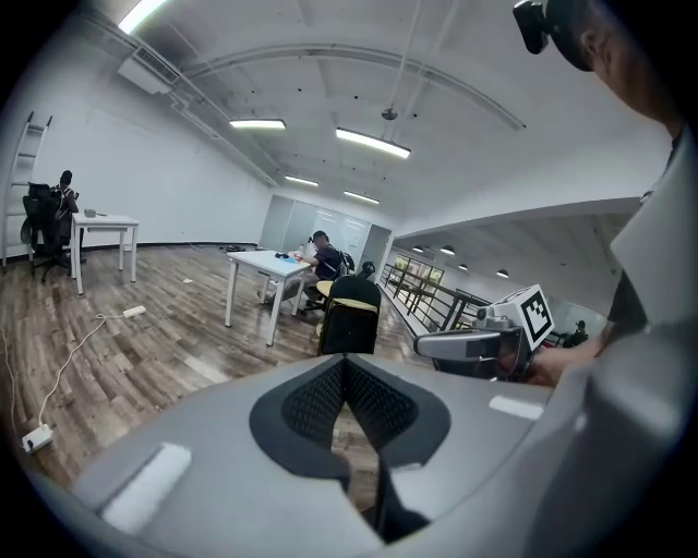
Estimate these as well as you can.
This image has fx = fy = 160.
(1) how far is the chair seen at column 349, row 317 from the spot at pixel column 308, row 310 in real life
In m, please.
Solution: approximately 1.200 m
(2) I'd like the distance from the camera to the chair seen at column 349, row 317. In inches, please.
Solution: approximately 48.4 in
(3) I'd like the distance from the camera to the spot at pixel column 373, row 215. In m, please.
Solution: approximately 5.486 m
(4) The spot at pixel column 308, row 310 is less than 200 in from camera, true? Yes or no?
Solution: yes
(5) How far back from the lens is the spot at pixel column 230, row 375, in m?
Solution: approximately 0.961 m
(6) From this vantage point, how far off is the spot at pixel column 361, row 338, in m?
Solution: approximately 1.263 m
